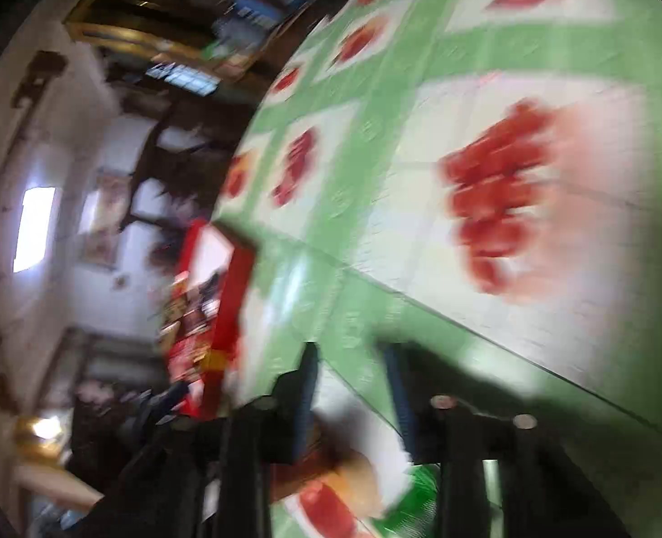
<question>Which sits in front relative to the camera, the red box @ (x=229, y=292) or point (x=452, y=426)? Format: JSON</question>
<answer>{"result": "point (x=452, y=426)"}</answer>
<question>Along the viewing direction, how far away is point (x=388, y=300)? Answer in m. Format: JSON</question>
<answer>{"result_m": 0.138}</answer>
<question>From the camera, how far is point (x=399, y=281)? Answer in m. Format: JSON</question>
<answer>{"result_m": 0.136}</answer>
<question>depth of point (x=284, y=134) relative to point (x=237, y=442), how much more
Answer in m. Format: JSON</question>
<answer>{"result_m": 0.264}</answer>
